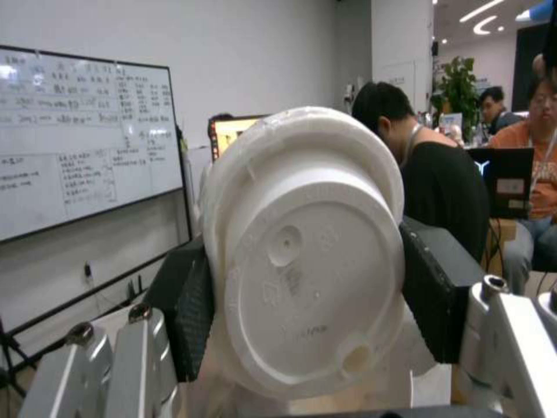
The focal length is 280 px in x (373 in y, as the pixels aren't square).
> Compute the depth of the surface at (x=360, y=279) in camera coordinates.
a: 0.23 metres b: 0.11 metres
b: 0.11 metres
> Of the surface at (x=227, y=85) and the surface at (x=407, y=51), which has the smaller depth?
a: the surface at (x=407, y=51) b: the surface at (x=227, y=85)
b: the surface at (x=227, y=85)
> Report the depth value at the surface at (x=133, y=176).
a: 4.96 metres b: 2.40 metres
b: 2.40 metres
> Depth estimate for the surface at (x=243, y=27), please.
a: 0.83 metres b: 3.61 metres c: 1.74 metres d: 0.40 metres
b: 3.61 metres
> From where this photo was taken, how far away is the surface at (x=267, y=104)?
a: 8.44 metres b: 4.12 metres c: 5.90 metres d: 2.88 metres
b: 4.12 metres
